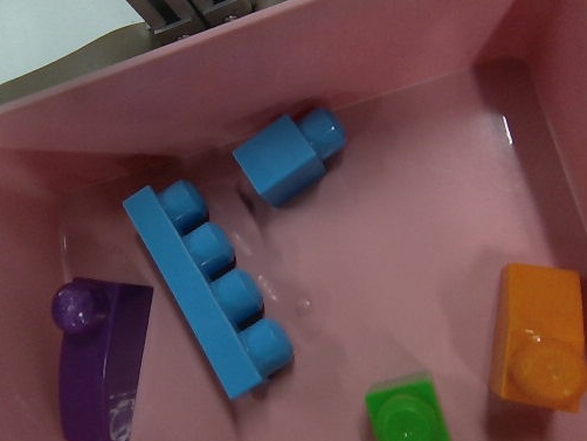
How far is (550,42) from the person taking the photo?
10.46 inches

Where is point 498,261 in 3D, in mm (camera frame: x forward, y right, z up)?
(287, 107, -21)

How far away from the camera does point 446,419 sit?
278 millimetres

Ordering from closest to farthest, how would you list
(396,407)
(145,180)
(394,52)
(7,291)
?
(396,407), (394,52), (7,291), (145,180)

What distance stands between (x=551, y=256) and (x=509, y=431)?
9.0 centimetres

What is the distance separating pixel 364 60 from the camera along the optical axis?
28.1 cm

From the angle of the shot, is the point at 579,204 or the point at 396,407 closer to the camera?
the point at 396,407

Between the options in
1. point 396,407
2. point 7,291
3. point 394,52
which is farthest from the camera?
point 7,291

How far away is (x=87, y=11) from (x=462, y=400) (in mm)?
479

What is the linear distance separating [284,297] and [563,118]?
17.2 centimetres

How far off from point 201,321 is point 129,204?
3.19 inches

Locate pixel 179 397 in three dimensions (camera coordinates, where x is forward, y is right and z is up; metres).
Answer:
(0.314, -0.067, -0.104)

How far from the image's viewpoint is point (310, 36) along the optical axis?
0.823 feet

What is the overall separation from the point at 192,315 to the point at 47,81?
0.216m

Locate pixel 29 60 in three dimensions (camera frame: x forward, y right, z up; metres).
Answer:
(0.527, -0.263, 0.160)

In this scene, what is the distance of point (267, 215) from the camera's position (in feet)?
1.055

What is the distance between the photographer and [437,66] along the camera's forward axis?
0.301 m

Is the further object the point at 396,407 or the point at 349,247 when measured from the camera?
the point at 349,247

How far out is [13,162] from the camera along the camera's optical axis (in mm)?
303

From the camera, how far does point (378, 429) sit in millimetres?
234

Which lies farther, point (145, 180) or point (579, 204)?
point (145, 180)

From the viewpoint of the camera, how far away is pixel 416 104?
31.2 centimetres

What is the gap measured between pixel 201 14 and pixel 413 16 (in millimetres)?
142
